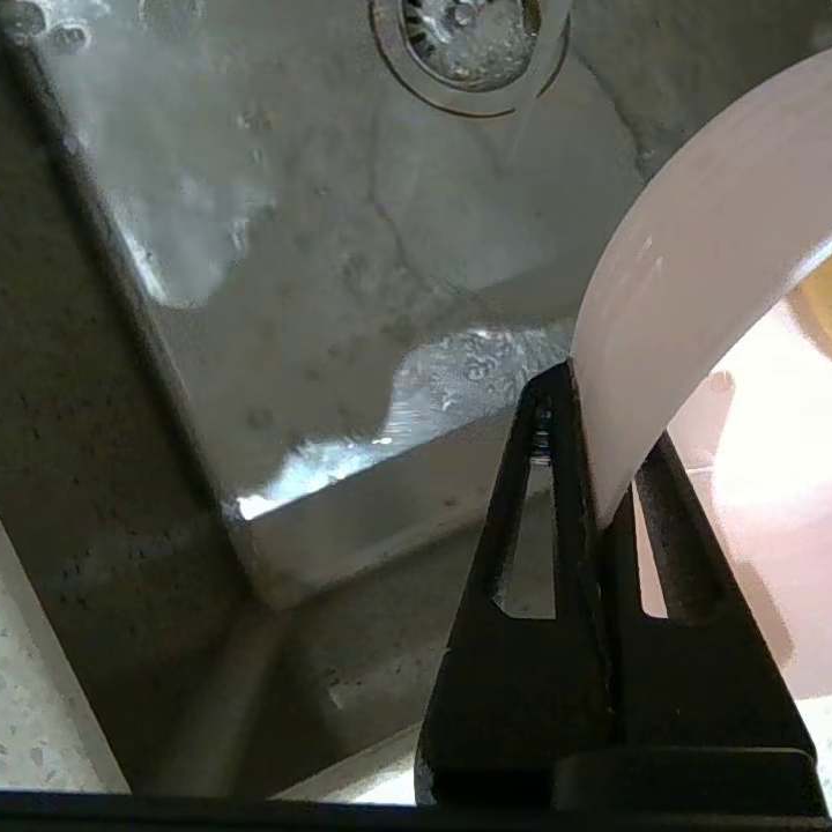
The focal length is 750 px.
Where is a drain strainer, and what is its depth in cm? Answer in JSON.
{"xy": [454, 42], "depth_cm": 44.2}
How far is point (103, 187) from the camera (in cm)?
39.9
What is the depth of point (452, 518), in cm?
43.0
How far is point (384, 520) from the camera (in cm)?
42.4
